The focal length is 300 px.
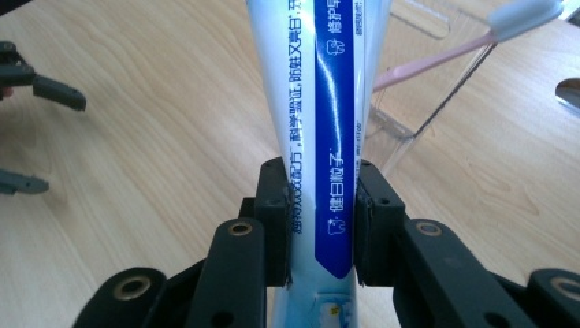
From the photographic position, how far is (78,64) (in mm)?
335

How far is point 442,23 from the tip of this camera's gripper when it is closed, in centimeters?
15.2

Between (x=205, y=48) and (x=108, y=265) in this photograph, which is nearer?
(x=108, y=265)

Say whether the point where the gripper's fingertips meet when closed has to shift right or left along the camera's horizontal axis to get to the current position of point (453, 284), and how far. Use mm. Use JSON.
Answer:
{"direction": "right", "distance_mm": 21}

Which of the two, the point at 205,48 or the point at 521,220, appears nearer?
the point at 521,220

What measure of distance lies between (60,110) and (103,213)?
136mm

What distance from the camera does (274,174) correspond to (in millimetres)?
92

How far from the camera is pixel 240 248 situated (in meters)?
0.06

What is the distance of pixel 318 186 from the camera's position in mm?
82

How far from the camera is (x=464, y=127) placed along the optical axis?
0.27 m

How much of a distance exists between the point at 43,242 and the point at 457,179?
0.35 meters

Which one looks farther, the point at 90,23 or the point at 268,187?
the point at 90,23

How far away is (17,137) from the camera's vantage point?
0.30 metres

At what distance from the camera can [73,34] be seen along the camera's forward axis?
356 millimetres

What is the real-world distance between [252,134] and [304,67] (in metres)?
0.21

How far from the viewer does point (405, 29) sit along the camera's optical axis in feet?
0.69

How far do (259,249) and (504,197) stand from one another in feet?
0.84

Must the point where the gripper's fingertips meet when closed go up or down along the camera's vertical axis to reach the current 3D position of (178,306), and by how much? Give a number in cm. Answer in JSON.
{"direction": "down", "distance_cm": 2.4}

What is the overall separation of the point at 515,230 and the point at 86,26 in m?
0.50

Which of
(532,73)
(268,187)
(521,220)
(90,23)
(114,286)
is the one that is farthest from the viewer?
(90,23)

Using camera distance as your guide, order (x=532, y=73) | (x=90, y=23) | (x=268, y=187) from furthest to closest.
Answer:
(x=90, y=23) > (x=532, y=73) > (x=268, y=187)

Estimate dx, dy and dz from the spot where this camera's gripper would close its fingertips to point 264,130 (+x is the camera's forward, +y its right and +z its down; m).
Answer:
(0.170, -0.032, -0.038)

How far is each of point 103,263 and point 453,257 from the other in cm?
26.3

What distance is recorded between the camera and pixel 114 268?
0.775 ft

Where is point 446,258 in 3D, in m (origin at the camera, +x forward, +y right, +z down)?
(0.060, 0.032, 0.019)

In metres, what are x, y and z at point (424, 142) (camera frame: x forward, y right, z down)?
(0.268, 0.122, -0.019)

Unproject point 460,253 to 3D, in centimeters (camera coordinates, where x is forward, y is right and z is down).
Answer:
(6.2, 3.6, 1.9)
